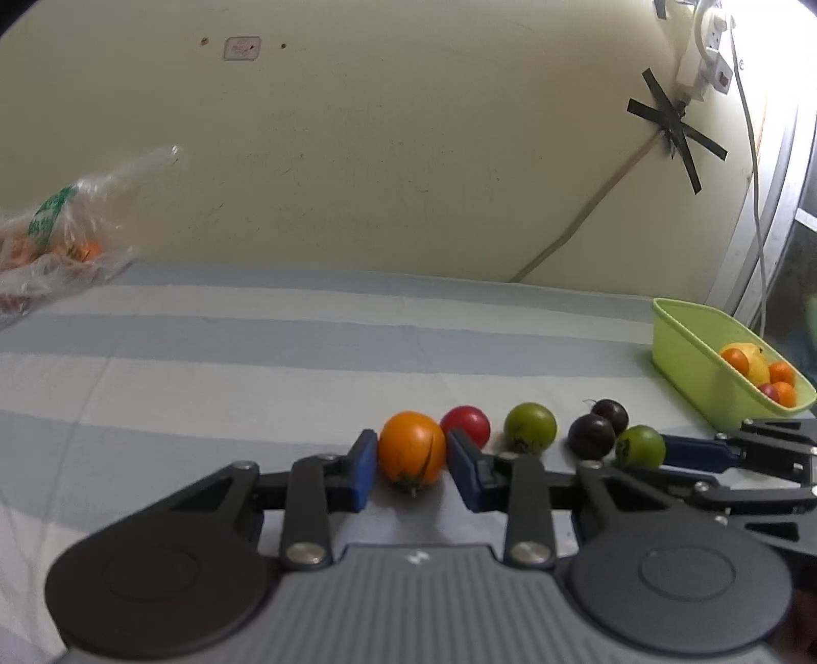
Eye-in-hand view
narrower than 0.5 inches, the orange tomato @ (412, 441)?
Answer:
No.
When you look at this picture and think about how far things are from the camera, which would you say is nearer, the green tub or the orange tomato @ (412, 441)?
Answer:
The orange tomato.
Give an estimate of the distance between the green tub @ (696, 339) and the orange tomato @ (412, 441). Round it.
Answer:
10 inches.
